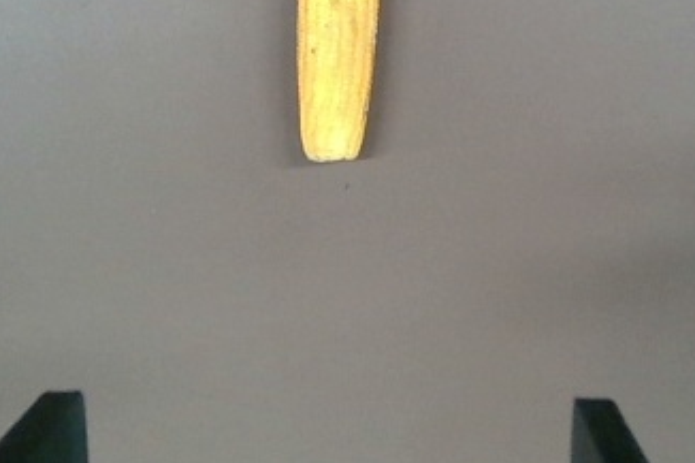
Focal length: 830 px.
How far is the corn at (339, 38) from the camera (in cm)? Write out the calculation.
Actual size ≈ 4.8 cm
Edges: (297, 37), (373, 39)
Size in the image = √((373 - 297)² + (39 - 37)²) = 76 px
Distance from the camera = focal length · actual size / size in the image = 830 · 4.8 / 76 = 52.4 cm
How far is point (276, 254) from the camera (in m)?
0.576
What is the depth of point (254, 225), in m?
0.573
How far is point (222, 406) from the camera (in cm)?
58.7
